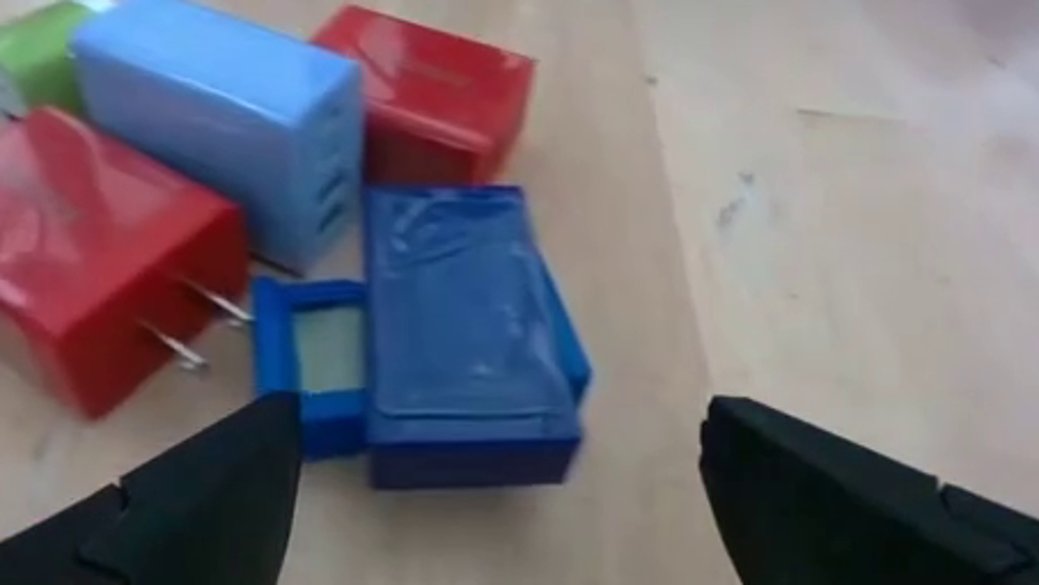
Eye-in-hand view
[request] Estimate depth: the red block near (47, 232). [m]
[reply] 0.140 m.
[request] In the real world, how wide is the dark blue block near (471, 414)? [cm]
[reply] 3.4 cm.
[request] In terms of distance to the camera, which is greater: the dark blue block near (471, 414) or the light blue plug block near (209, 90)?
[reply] The light blue plug block.
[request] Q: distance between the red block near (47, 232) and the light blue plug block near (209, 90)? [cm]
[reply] 4.1 cm.
